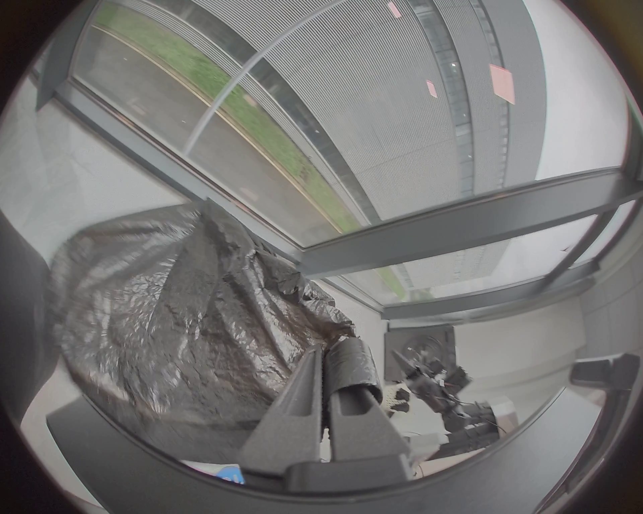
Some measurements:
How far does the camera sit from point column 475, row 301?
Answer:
1510 mm
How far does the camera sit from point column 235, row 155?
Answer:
445 mm
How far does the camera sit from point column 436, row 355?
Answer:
1617 mm
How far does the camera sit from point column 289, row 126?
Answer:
374 mm
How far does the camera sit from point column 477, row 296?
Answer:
1501 mm
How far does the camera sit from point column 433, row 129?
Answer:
330 mm
